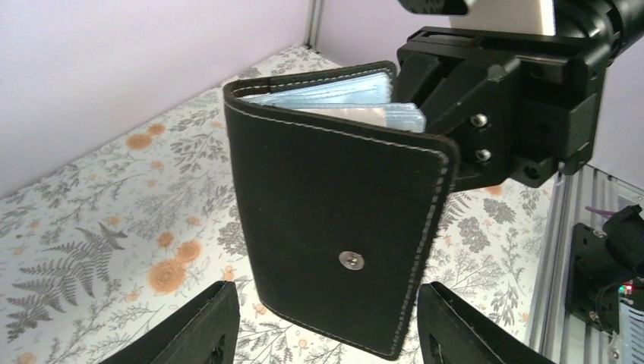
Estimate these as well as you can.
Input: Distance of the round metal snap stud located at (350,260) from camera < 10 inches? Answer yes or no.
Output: yes
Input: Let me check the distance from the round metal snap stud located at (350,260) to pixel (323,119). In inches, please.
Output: 2 inches
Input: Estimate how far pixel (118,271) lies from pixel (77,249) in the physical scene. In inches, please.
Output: 3 inches
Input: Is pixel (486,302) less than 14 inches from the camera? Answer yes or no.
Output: no
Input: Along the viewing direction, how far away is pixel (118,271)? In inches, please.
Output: 17 inches
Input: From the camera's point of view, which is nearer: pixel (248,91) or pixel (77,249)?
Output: pixel (248,91)
